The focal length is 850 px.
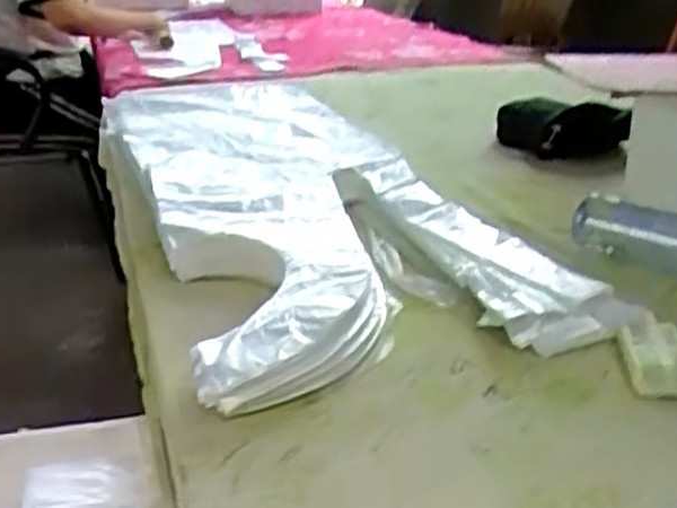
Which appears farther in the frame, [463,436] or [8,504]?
[8,504]

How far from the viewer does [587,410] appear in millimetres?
612

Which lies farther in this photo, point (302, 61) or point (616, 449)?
point (302, 61)

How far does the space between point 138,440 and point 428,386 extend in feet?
0.776

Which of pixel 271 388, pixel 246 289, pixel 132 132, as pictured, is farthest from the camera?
pixel 132 132

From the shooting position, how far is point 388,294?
781 mm

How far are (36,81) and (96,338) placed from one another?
769 millimetres

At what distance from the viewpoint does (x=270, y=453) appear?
0.574 metres

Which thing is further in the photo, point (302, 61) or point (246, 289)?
point (302, 61)

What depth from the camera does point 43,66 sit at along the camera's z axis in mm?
2180

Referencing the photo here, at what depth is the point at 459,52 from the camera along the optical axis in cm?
220.9

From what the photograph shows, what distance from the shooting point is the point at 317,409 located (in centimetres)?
62.5

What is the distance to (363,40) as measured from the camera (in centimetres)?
222.1

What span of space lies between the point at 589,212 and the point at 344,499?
495 mm

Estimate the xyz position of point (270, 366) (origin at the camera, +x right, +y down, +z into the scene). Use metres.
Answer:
(-0.050, 0.082, 0.621)

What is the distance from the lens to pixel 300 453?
1.881 feet

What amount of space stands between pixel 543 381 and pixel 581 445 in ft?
0.272

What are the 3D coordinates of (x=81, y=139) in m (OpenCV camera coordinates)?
(-0.650, -0.290, 2.157)

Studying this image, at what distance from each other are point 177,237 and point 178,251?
1.5cm

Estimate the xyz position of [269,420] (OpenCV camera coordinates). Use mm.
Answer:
(-51, 121, 619)

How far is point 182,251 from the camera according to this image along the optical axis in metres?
0.824

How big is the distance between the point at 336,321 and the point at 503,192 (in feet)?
1.563

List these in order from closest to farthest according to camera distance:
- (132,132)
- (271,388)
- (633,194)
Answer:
1. (271,388)
2. (633,194)
3. (132,132)
